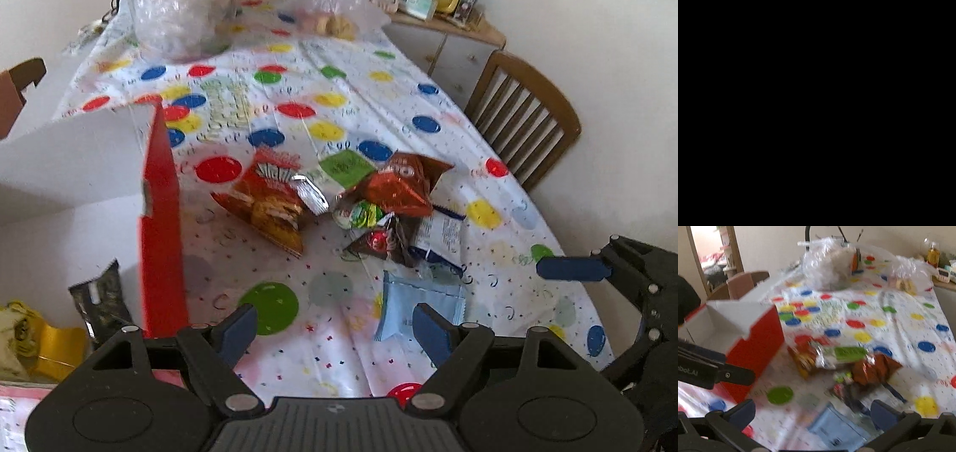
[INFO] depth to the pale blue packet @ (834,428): 250 millimetres
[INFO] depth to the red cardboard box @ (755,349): 344 millimetres
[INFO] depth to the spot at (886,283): 704 millimetres
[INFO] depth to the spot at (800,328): 493 millimetres
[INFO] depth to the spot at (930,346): 393 millimetres
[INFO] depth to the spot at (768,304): 394 millimetres
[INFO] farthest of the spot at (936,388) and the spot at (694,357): The spot at (936,388)
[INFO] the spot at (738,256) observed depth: 2494 millimetres
